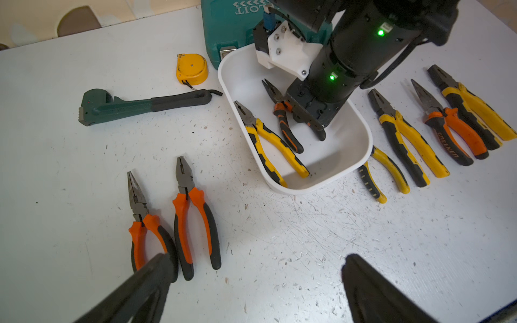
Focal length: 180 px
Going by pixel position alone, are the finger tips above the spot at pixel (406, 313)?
yes

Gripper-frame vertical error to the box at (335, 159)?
0.045 metres down

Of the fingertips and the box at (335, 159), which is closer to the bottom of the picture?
the fingertips

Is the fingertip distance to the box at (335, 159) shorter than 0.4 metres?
yes

